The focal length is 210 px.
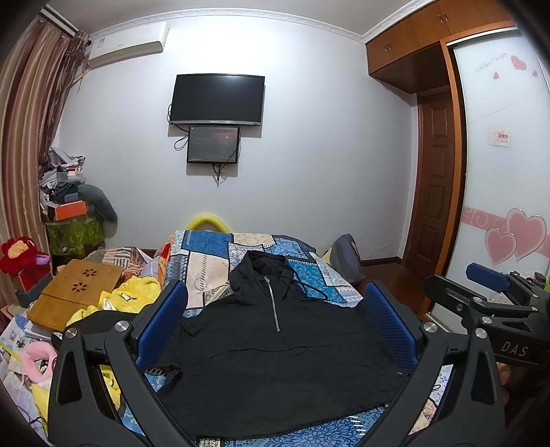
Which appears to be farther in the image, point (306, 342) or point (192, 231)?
point (192, 231)

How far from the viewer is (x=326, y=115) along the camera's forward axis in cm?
163.3

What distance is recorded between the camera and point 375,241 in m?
2.08

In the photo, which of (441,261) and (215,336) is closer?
(215,336)

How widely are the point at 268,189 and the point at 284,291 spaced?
118.2cm

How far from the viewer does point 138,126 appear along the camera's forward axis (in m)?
1.32

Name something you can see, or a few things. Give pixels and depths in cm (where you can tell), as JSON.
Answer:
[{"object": "yellow garment", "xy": [134, 296], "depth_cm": 56.2}, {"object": "black hooded pullover", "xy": [275, 358], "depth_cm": 36.5}, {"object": "patchwork bed cover", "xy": [206, 261], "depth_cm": 79.7}, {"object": "wooden lap desk", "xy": [76, 296]}, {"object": "red plush toy", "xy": [21, 254]}]

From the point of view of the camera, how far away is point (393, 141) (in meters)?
1.84

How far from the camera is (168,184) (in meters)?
1.51

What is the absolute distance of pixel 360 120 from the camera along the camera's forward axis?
170.8 cm

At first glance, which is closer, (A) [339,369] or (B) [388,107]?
(A) [339,369]

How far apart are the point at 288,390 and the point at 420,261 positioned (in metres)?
2.19

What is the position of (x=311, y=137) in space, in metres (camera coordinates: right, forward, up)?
(0.307, 1.658, 0.725)

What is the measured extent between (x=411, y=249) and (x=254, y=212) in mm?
1757

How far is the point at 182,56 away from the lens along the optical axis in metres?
1.23

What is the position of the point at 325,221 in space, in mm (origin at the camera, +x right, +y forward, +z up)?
(460, 1880, 14)

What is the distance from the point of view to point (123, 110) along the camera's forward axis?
4.072 ft

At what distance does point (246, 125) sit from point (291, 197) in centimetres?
69.9
